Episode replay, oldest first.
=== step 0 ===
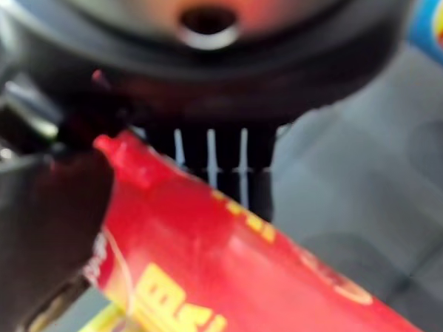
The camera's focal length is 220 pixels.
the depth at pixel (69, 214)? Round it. Approximately 6 cm
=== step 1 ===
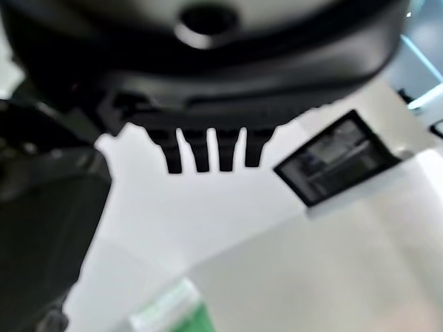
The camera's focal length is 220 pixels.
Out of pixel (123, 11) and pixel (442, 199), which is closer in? Pixel (123, 11)
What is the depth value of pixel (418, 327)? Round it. Approximately 17 cm
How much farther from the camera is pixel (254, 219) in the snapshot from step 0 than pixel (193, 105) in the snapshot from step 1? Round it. 2 cm
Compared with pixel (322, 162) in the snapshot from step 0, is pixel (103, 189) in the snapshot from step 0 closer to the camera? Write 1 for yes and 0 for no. 1
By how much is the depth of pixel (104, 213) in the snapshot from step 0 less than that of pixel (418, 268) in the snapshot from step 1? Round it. 14 cm
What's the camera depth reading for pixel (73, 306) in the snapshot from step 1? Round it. Approximately 58 cm
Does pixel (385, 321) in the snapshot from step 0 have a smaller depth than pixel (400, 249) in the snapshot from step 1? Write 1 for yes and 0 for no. 1
